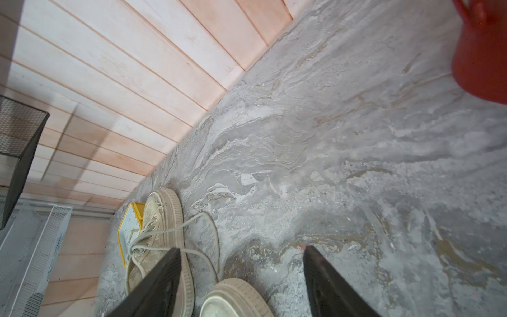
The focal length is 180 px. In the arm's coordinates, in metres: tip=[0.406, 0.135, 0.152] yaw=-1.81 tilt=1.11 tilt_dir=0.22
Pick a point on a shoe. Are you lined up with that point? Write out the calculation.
Shoe: at (233, 299)
Where the gripper would land if it went straight down: (331, 255)
Gap right in the picture ≈ -0.096 m
Gap up in the picture ≈ -0.042 m
Picture right, in the arm's axes = (cos(yaw), sin(yaw)) = (cos(-1.81), sin(-1.81)) = (-0.237, -0.972)
Picture up, in the arm's axes = (-sin(yaw), cos(yaw)) = (0.972, -0.237)
Move = gap right × picture right + gap up × picture up = -0.096 × (-0.237, -0.972) + (-0.042) × (0.972, -0.237) = (-0.018, 0.103) m
New position = tip + move = (0.406, 0.135) + (-0.018, 0.103) = (0.388, 0.238) m
Length of the move = √((-0.018)² + 0.103²) = 0.105 m
Lined up (within 0.02 m)? 0.105 ≥ 0.02, so no
